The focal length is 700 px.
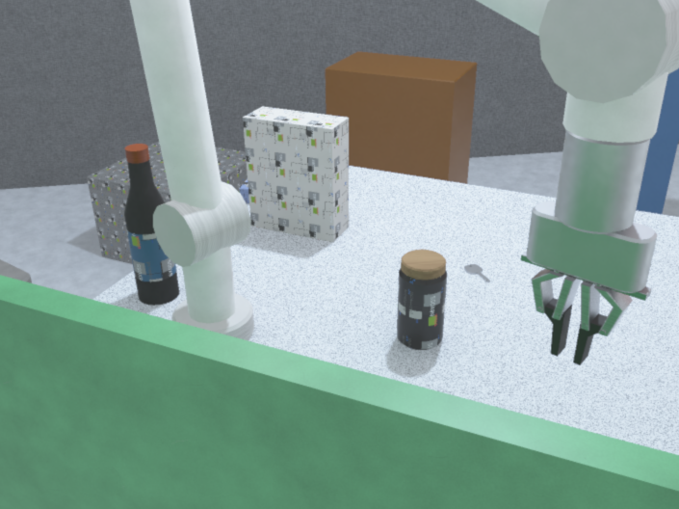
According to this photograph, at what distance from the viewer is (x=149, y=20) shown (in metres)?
0.764

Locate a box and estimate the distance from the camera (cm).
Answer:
[298,172], 116.6 cm

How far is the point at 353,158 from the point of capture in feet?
8.728

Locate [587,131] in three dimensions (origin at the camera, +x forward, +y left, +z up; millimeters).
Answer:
(482, -171, 85)

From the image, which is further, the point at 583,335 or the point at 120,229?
the point at 120,229

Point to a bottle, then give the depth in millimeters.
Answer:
(142, 235), 977 millimeters

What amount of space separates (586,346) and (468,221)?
0.708 meters

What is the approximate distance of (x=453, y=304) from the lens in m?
1.025

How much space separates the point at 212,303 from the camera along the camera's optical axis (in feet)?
2.994

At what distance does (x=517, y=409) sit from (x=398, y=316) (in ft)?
0.636

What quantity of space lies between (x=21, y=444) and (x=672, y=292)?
0.923 metres

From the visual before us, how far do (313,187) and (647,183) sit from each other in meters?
1.880

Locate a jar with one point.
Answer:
(421, 299)

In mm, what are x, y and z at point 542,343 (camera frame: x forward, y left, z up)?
(936, -272, -119)

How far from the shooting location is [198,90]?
31.94 inches

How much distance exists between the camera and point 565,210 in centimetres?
51.9

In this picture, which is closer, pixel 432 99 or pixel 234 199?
pixel 234 199

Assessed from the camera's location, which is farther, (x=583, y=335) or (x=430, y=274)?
(x=430, y=274)

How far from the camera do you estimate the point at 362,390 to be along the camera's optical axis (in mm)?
315

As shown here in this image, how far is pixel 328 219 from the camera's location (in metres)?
1.182
